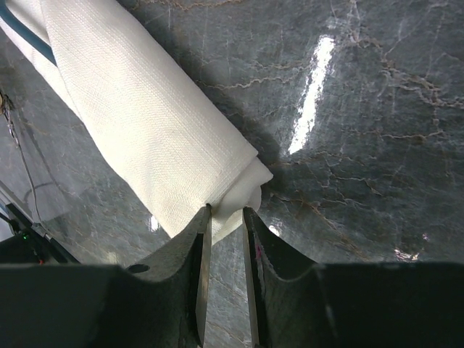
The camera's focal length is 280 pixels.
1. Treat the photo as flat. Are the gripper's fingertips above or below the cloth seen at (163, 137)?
Below.
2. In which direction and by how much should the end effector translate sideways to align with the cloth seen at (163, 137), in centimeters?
Left 3.1 cm.
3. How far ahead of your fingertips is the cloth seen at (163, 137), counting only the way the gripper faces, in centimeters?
2.3 cm.
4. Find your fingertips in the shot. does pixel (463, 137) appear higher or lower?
Higher.
